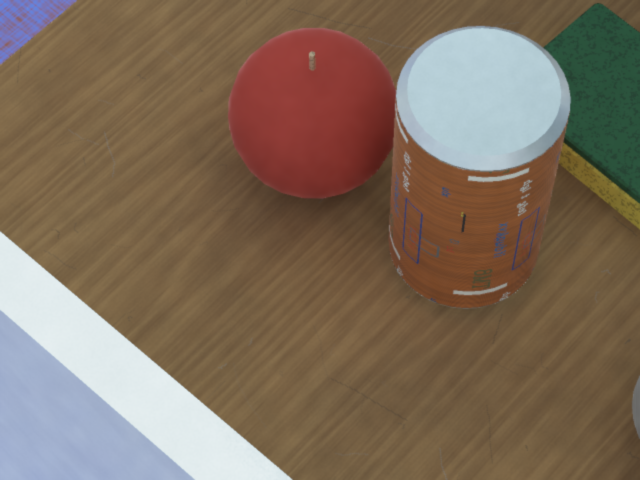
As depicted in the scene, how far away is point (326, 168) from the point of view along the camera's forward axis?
689 millimetres

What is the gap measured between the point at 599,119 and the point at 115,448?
0.283 meters

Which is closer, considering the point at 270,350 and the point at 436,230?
the point at 436,230

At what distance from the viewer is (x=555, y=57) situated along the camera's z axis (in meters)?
0.741

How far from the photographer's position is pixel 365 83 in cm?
68.8

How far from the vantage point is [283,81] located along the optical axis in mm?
684

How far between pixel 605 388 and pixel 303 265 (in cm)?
14.1

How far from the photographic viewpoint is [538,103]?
2.009ft

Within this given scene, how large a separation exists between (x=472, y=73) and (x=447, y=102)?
1.6 cm

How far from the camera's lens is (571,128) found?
722 mm

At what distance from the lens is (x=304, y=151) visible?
2.242 ft

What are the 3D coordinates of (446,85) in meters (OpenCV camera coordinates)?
(0.048, -0.058, 0.617)

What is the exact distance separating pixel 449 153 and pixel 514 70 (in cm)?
4.4

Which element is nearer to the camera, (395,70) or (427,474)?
(427,474)

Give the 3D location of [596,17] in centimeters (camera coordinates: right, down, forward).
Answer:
(12.7, -10.2, 75.1)

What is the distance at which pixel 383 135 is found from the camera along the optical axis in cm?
69.6

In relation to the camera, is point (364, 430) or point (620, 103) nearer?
point (364, 430)
